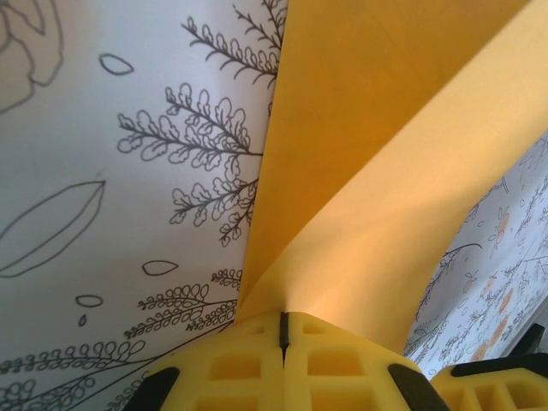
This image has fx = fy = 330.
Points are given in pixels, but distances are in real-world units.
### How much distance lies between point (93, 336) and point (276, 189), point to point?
4.6 cm.

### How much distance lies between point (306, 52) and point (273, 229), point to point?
3.9 cm.

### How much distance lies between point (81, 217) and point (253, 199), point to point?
3.4 cm.

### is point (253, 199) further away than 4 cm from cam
Yes.

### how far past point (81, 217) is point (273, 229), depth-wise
2.4 cm.

